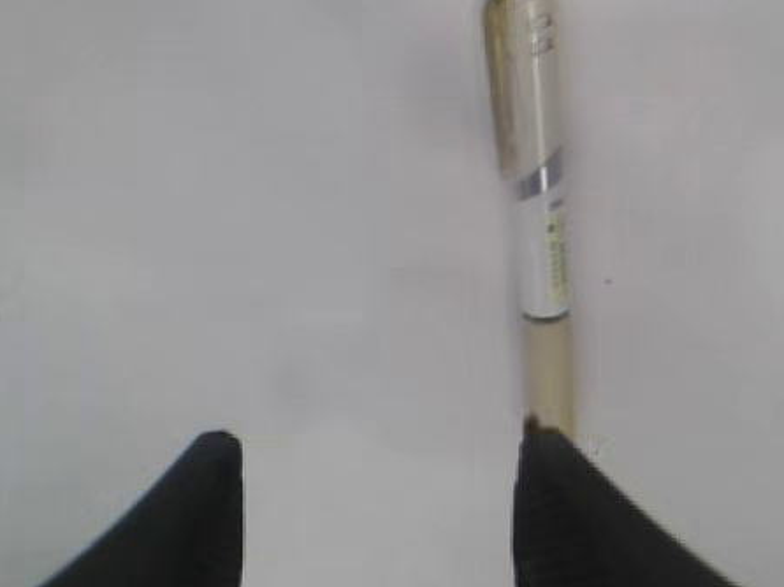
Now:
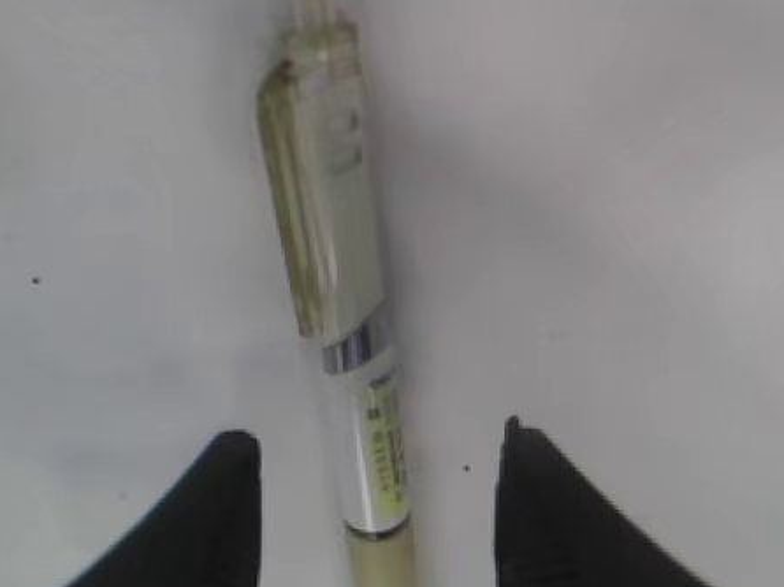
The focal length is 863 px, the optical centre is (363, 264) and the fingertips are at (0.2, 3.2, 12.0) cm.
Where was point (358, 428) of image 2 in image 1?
[538, 240]
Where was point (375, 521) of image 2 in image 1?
[545, 309]
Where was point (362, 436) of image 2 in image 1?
[541, 246]
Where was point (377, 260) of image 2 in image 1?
[558, 117]
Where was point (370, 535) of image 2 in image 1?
[541, 319]
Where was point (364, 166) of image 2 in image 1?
[553, 51]
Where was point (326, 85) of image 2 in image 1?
out of view
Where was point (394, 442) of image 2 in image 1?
[563, 250]
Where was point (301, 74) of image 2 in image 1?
out of view
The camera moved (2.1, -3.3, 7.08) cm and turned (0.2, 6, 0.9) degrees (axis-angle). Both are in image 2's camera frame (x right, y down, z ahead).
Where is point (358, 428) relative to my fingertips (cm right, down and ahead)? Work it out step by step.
Same point in image 1: (538, 240)
Lens distortion: small
Without the rotation = (538, 240) rotated by (-0.2, -6, -0.9) degrees = (445, 241)
Disparity in y = 241 - 428 = -187 px
Pixels from centre = 241 - 264 = -23 px
Depth = (focal length * move down - pixels from centre * move ahead) / disparity = (863 * (-3.3) - (-23) * 7.08) / (-187) = (-2847.9 - (-162.84)) / (-187) = -2685.06 / (-187) = 14.4 cm
Right of the camera = (x - centre x) * depth / focal length = (358 - 363) * 14.4 / 863 = -0.1 cm
Down from the camera = (y - centre y) * depth / focal length = (428 - 264) * 14.4 / 863 = 2.7 cm
From the fingertips = (right, down, depth) - fingertips = (-0.1, 2.7, 14.4) - (0.2, 3.2, 12.0) = (-0.3, -0.5, 2.4) cm
Would the fingertips close on that exact spot? no
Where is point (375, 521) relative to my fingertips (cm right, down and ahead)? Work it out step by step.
Same point in image 1: (545, 309)
Lens distortion: small
Without the rotation = (545, 309) rotated by (-0.2, -6, -0.9) degrees = (453, 309)
Disparity in y = 309 - 521 = -212 px
Pixels from centre = 309 - 264 = 45 px
Depth = (focal length * move down - pixels from centre * move ahead) / disparity = (863 * (-3.3) - 45 * 7.08) / (-212) = (-2847.9 - 318.6) / (-212) = -3166.5 / (-212) = 14.9 cm
Right of the camera = (x - centre x) * depth / focal length = (375 - 363) * 14.9 / 863 = 0.2 cm
Down from the camera = (y - centre y) * depth / focal length = (521 - 264) * 14.9 / 863 = 4.4 cm
From the fingertips = (right, down, depth) - fingertips = (0.2, 4.4, 14.9) - (0.2, 3.2, 12.0) = (0.0, 1.2, 2.9) cm
Would the fingertips close on that exact spot? no
